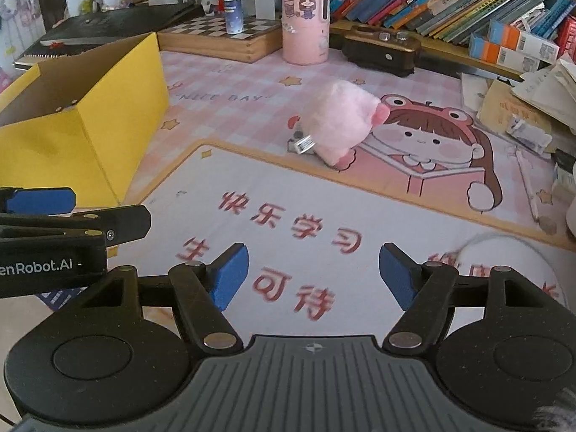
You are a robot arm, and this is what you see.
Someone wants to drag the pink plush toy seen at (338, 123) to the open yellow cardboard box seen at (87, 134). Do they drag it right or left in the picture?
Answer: left
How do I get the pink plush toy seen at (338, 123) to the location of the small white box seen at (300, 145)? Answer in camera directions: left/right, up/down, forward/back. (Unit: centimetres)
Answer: 3.6 left / 2.1 down / 0.5 forward
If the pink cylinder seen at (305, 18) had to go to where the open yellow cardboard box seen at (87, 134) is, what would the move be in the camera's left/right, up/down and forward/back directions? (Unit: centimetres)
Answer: 18.4 left / 22.7 down / 26.3 back
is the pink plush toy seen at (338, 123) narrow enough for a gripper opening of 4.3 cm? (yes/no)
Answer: No.
